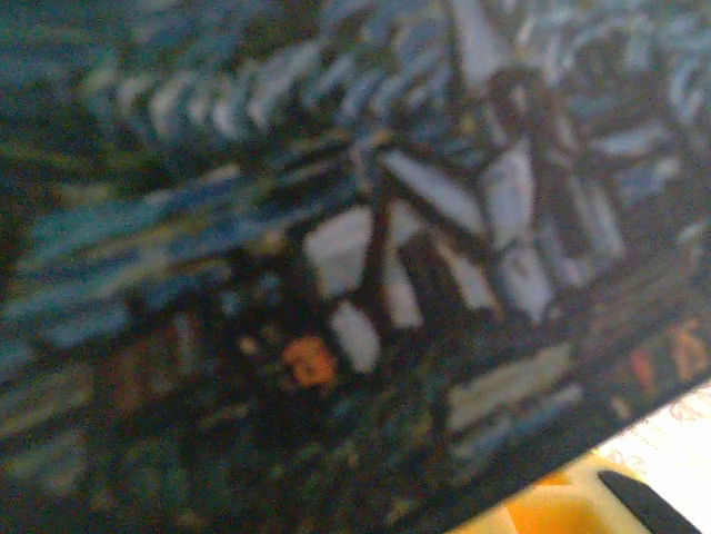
How far would I have to move to get from point (x=666, y=425) to point (x=690, y=473) in a straight line in centimetres? A rough figure will do. Leave out the unit. Answer: 6
What is the depth value of point (x=690, y=473) in centimetres? A rough figure will do. Leave out the unit. Answer: 54
What's the distance to point (x=666, y=425) from the camera position in centimetres? A rough figure will do. Leave out the unit. Answer: 58
